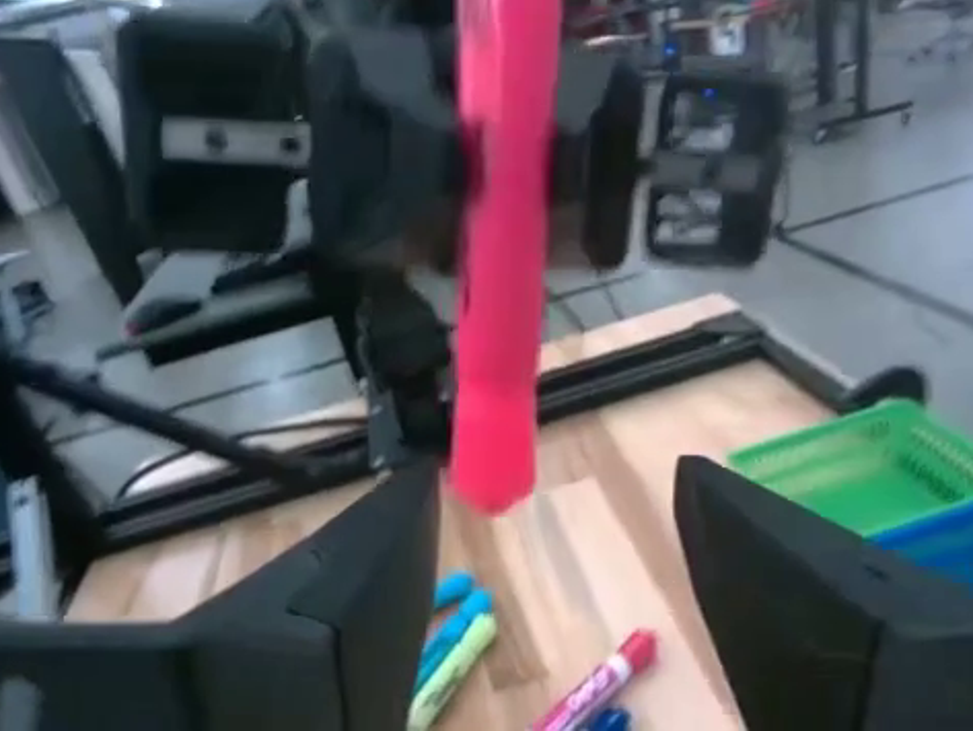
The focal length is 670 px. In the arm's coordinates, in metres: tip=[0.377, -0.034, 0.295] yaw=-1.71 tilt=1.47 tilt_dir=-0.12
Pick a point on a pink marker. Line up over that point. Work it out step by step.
Pink marker: at (494, 377)
Spot straight below the gripper: below the picture
Error right in the picture ≈ -0.009 m
Error up in the picture ≈ 0.019 m
Picture right, in the arm's axes = (cos(yaw), sin(yaw)) = (cos(-1.71), sin(-1.71)) = (-0.139, -0.990)
Picture up, in the arm's axes = (-sin(yaw), cos(yaw)) = (0.990, -0.139)
Move = error right * picture right + error up * picture up = -0.009 * (-0.139, -0.990) + 0.019 * (0.990, -0.139) = (0.020, 0.006) m
Target = tip + move = (0.377, -0.034) + (0.020, 0.006) = (0.397, -0.028) m
Length of the move = sqrt(0.020^2 + 0.006^2) = 0.021 m
Lined up already (within 0.02 m)? 0.021 >= 0.02, so no
